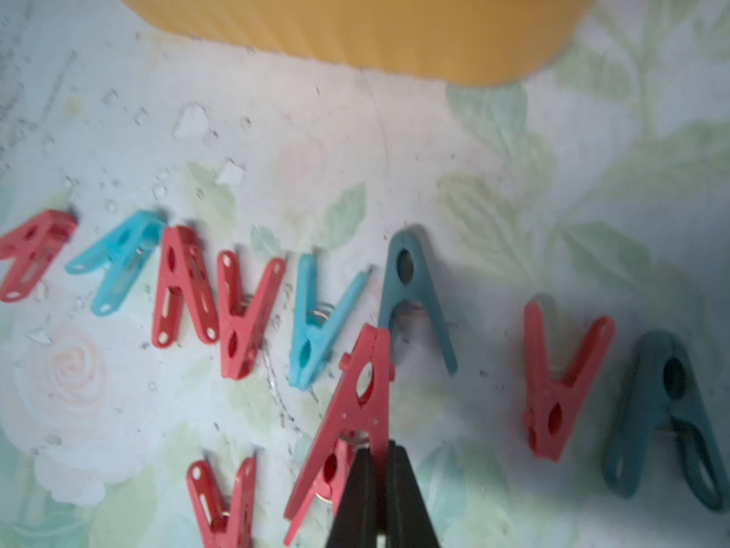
the clothespins at (235, 322) to point (412, 295) dist - 8.2 centimetres
spatial distance point (87, 339) to point (684, 115) - 30.2 centimetres
which farther the clothespins at (235, 322) or point (54, 498) - point (54, 498)
Distance (point (247, 283), point (54, 498)) - 16.0 centimetres
farther of point (87, 339) and point (398, 131) - point (87, 339)
front-most of point (247, 283), point (412, 295) - point (412, 295)
camera depth of point (684, 115) - 12.2 centimetres
distance camera to point (477, 251) - 13.5 centimetres
